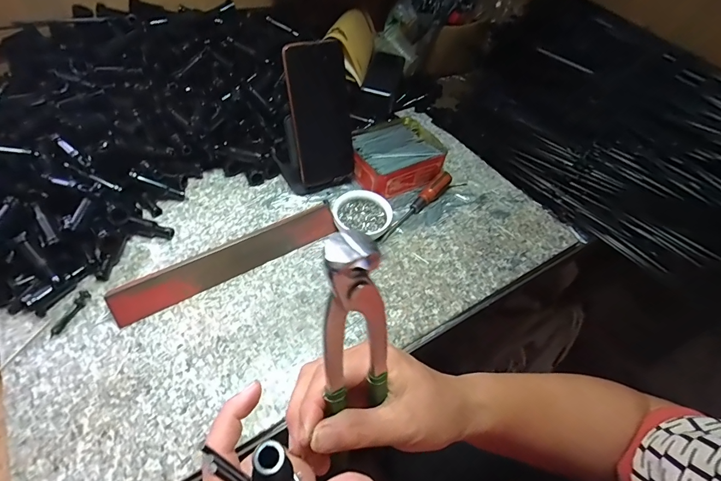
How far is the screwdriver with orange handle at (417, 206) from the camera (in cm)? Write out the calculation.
Edge pixels: (377, 240), (450, 175)
Physical size ≈ 13.0 cm
Size in the image = √((450 − 377)² + (240 − 175)²) = 98 px
Focal length ≈ 380 px
Depth = focal length × physical size ÷ size in the image = 380 × 13.0 ÷ 98 = 50.4 cm
